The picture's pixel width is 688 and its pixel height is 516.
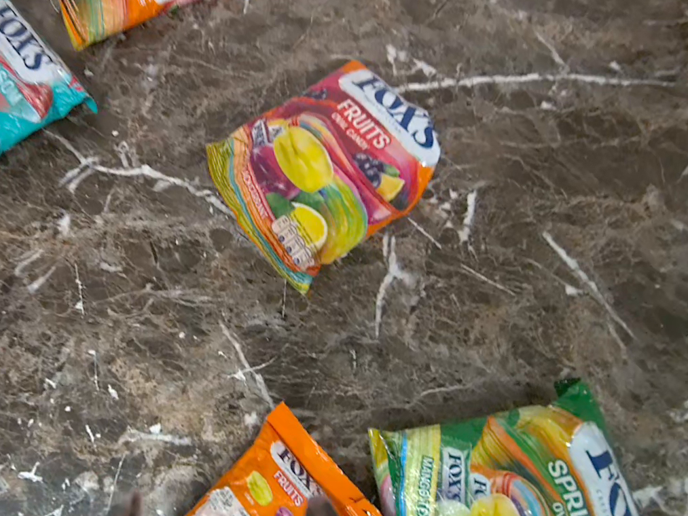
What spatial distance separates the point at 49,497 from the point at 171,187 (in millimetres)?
209

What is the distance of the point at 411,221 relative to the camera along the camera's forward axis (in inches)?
14.05

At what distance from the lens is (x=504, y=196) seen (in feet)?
1.251

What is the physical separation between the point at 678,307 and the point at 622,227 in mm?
61

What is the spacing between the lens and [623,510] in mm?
296

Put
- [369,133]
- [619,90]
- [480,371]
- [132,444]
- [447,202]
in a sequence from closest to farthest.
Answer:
[132,444]
[369,133]
[480,371]
[447,202]
[619,90]

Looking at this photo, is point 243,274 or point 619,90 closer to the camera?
point 243,274

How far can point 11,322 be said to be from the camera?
10.22 inches

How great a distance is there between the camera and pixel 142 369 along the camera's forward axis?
275 mm

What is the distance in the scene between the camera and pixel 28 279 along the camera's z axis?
0.886 ft

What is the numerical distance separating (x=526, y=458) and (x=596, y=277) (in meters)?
0.147

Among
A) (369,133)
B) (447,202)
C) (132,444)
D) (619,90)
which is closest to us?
(132,444)

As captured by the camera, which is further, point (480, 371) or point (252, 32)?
point (252, 32)

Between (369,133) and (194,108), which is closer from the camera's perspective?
(369,133)

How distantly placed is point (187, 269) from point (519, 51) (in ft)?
1.042

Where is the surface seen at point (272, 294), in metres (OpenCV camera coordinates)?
(-0.050, 0.024, 0.313)

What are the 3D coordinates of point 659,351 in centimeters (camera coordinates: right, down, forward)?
(20.2, 5.9, 37.4)

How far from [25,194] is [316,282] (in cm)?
22.0

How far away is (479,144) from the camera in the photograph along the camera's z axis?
0.390 m

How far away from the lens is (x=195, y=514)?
246 millimetres

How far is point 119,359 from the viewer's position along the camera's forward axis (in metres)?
0.273

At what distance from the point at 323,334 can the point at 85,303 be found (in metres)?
0.164

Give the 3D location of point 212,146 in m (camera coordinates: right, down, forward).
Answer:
(-0.095, -0.076, 0.320)
